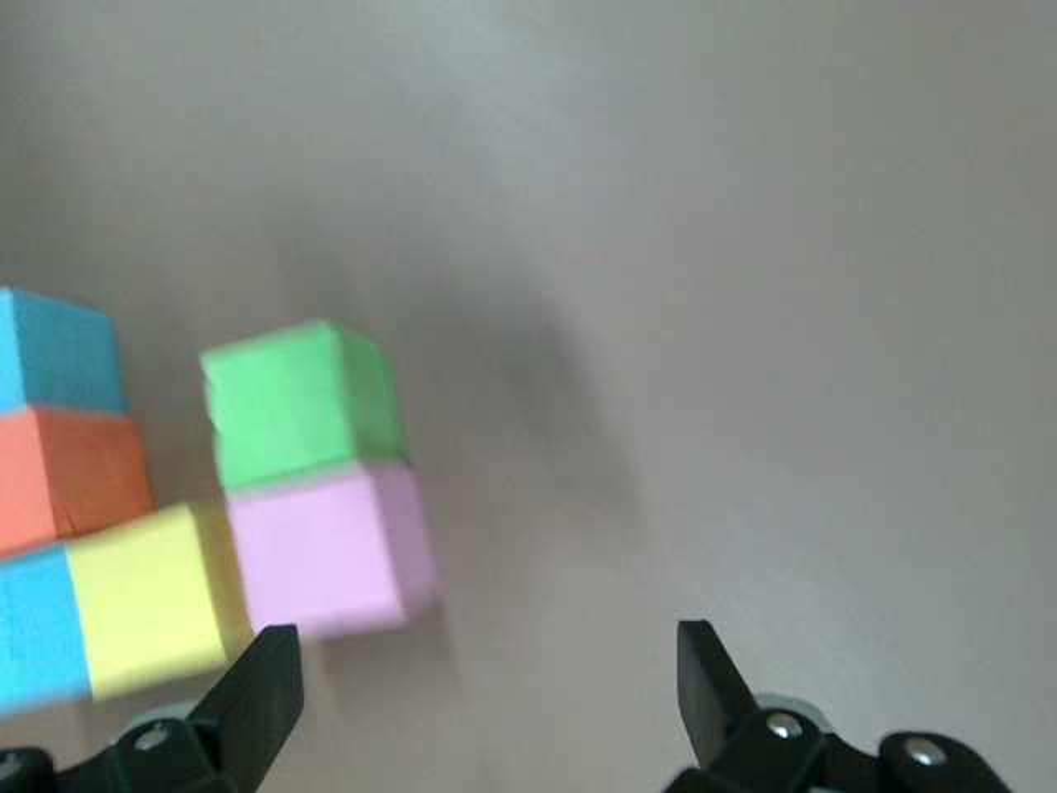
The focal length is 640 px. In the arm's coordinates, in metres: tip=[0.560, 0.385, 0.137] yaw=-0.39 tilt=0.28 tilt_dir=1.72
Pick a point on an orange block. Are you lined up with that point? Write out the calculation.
Orange block: pixel (75, 479)
Where the gripper would land: (550, 561)
Gap right in the image ≈ -0.212 m
Gap up in the image ≈ 0.040 m
Image right, in the arm's axes = (cos(yaw), sin(yaw)) = (cos(-0.39), sin(-0.39)) = (0.925, -0.380)
Image up, in the arm's axes = (-sin(yaw), cos(yaw)) = (0.380, 0.925)
Move = gap right × image right + gap up × image up = -0.212 × (0.925, -0.380) + 0.040 × (0.380, 0.925) = (-0.181, 0.118) m
New position = tip + move = (0.560, 0.385) + (-0.181, 0.118) = (0.379, 0.503) m
Distance to move = √((-0.181)² + 0.118²) = 0.216 m
Lined up (within 0.02 m)? 0.216 ≥ 0.02, so no
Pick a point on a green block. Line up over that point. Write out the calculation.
Green block: pixel (303, 397)
Where the gripper would land: (550, 561)
Gap right in the image ≈ -0.089 m
Gap up in the image ≈ 0.072 m
Image right, in the arm's axes = (cos(yaw), sin(yaw)) = (cos(-0.39), sin(-0.39)) = (0.925, -0.380)
Image up, in the arm's axes = (-sin(yaw), cos(yaw)) = (0.380, 0.925)
Move = gap right × image right + gap up × image up = -0.089 × (0.925, -0.380) + 0.072 × (0.380, 0.925) = (-0.055, 0.100) m
New position = tip + move = (0.560, 0.385) + (-0.055, 0.100) = (0.505, 0.485) m
Distance to move = √((-0.055)² + 0.100²) = 0.114 m
Lined up before moving (within 0.02 m)? 0.114 ≥ 0.02, so no
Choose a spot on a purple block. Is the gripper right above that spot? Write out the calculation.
Purple block: pixel (336, 554)
Where the gripper would land: (550, 561)
Gap right in the image ≈ -0.075 m
Gap up in the image ≈ 0.010 m
Image right, in the arm's axes = (cos(yaw), sin(yaw)) = (cos(-0.39), sin(-0.39)) = (0.925, -0.380)
Image up, in the arm's axes = (-sin(yaw), cos(yaw)) = (0.380, 0.925)
Move = gap right × image right + gap up × image up = -0.075 × (0.925, -0.380) + 0.010 × (0.380, 0.925) = (-0.066, 0.038) m
New position = tip + move = (0.560, 0.385) + (-0.066, 0.038) = (0.494, 0.423) m
Distance to move = √((-0.066)² + 0.038²) = 0.076 m
Lined up (within 0.02 m)? 0.076 ≥ 0.02, so no
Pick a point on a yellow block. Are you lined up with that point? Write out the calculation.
Yellow block: pixel (156, 579)
Where the gripper would land: (550, 561)
Gap right in the image ≈ -0.155 m
Gap up in the image ≈ 0.000 m
Image right, in the arm's axes = (cos(yaw), sin(yaw)) = (cos(-0.39), sin(-0.39)) = (0.925, -0.380)
Image up, in the arm's axes = (-sin(yaw), cos(yaw)) = (0.380, 0.925)
Move = gap right × image right + gap up × image up = -0.155 × (0.925, -0.380) + 0.000 × (0.380, 0.925) = (-0.143, 0.059) m
New position = tip + move = (0.560, 0.385) + (-0.143, 0.059) = (0.417, 0.444) m
Distance to move = √((-0.143)² + 0.059²) = 0.155 m
Lined up (within 0.02 m)? 0.155 ≥ 0.02, so no
